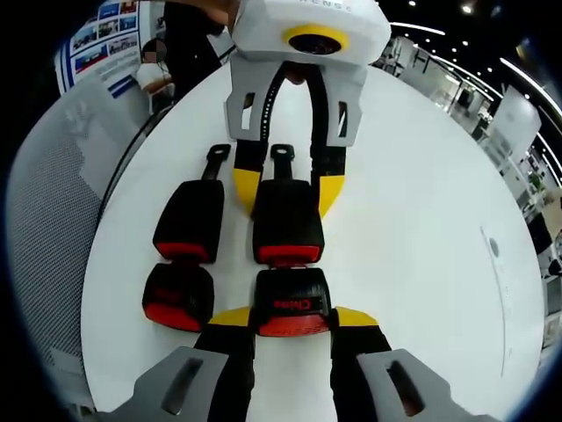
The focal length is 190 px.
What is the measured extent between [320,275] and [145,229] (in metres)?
0.179

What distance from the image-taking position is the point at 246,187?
0.147 metres

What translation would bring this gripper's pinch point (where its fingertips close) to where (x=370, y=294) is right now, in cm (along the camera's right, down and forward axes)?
(6.8, 0.5, 1.6)

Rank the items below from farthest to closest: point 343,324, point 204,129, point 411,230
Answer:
point 204,129, point 411,230, point 343,324

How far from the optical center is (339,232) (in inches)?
6.80

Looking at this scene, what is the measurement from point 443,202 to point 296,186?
0.800 feet

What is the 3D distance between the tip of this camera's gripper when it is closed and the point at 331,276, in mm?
43

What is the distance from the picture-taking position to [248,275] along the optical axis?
145mm

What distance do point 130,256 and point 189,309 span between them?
106 mm

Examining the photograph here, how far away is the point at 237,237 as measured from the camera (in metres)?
0.162

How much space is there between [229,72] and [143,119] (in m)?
1.322

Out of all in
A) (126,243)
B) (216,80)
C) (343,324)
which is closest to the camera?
(343,324)

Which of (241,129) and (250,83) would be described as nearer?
(250,83)

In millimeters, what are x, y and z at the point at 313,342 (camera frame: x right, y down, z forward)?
(21, 95, 119)

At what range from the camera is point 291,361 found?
4.29 inches

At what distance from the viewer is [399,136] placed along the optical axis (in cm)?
30.4

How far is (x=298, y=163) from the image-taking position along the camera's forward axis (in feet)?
0.723

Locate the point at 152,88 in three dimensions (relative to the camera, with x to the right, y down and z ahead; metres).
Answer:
(-1.053, -1.018, 0.895)

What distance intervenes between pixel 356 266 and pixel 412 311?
0.076 metres

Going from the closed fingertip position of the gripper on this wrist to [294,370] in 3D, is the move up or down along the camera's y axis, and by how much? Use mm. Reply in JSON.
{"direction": "down", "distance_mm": 52}

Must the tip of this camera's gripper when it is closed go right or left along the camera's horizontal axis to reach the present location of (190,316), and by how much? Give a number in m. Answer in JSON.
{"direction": "left", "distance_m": 0.067}

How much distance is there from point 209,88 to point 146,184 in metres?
0.360

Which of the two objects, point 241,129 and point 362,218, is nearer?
point 241,129

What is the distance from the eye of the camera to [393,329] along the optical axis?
0.123 metres

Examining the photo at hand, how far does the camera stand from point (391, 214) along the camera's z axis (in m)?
0.190

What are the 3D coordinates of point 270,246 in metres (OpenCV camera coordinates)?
(-0.011, 0.020, 0.129)

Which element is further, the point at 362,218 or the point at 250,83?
the point at 362,218
